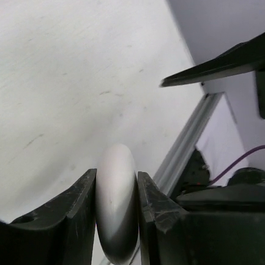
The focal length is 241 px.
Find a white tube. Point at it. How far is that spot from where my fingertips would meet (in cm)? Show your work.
Where the fingertips would meet: pixel (118, 176), depth ~ 14.9 cm
White tube: pixel (115, 207), depth ~ 10.4 cm
Forward = object depth - fingertip depth = 10.4 - 14.9 = -4.5 cm
Right of the fingertips ~ 0.0 cm
Down from the fingertips ~ 0.9 cm
Total distance = sqrt(forward**2 + right**2 + down**2) = sqrt((-4.5)**2 + 0.0**2 + 0.9**2) = 4.6 cm
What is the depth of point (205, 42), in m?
0.495
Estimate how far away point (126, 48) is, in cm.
33.0
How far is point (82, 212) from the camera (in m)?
0.102
